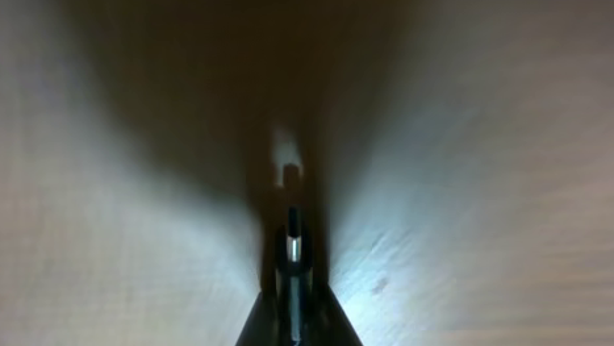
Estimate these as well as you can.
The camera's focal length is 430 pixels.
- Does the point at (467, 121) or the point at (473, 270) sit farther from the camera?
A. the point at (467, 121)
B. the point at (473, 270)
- B
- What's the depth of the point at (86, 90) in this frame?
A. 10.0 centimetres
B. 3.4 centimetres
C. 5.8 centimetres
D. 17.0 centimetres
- C
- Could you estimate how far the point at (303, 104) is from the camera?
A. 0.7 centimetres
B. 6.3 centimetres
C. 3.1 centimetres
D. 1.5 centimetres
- B
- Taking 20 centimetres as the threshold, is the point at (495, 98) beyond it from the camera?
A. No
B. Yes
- A
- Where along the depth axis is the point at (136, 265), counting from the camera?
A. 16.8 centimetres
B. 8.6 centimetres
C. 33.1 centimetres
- B
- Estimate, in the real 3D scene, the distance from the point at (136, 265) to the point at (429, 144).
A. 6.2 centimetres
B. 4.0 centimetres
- A
